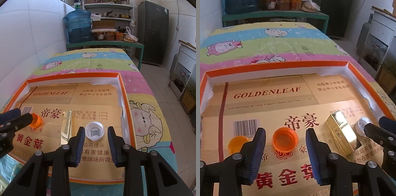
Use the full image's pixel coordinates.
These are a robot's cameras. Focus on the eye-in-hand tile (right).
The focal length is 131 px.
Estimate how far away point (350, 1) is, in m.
1.491
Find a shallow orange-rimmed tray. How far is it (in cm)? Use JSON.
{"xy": [276, 64], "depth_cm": 23.2}
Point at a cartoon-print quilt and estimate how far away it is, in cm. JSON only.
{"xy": [268, 46], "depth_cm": 35.4}
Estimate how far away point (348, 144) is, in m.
0.144
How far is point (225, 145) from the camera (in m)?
0.142
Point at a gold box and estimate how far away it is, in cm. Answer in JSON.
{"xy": [344, 132], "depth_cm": 15.3}
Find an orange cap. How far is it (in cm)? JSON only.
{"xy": [285, 140], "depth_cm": 15.2}
